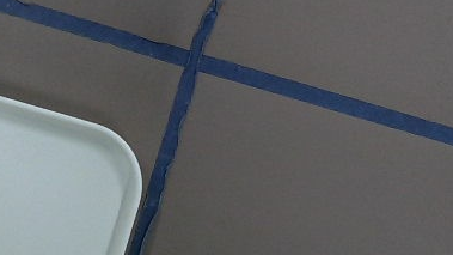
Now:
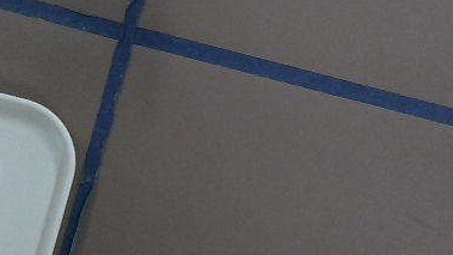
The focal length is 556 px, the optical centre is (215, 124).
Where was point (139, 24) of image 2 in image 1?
[205, 52]
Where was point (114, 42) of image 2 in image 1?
[180, 69]
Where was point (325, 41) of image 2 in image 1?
[389, 74]
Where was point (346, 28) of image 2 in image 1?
[410, 61]
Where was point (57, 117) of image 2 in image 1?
[124, 141]
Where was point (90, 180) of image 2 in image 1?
[153, 204]
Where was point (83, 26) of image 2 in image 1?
[151, 53]
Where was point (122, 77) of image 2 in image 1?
[188, 103]
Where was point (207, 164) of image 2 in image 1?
[268, 192]
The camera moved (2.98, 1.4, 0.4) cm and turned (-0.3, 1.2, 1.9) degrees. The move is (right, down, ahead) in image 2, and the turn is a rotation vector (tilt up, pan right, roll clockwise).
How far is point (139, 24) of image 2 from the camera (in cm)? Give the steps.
Match in image 1: (205, 52)
Lens distortion: small
With the camera's turn undone = (205, 52) rotated by (0.3, -1.2, -1.9) degrees = (191, 50)
Parallax in x = 191 − 139 = 52 px
Pixels from centre = 191 − 215 = -24 px
Depth = (focal length × move right − pixels from centre × move ahead) ÷ parallax = (556 × 2.98 − (-24) × 0.4) ÷ 52 = (1656.88 − (-9.6)) ÷ 52 = 1666.48 ÷ 52 = 32.0 cm
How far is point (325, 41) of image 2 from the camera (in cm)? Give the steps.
Match in image 1: (389, 74)
Lens distortion: small
With the camera's turn undone = (389, 74) rotated by (0.3, -1.2, -1.9) degrees = (375, 66)
Parallax in x = 375 − 325 = 50 px
Pixels from centre = 375 − 215 = 160 px
Depth = (focal length × move right − pixels from centre × move ahead) ÷ parallax = (556 × 2.98 − 160 × 0.4) ÷ 50 = (1656.88 − 64) ÷ 50 = 1592.88 ÷ 50 = 31.9 cm
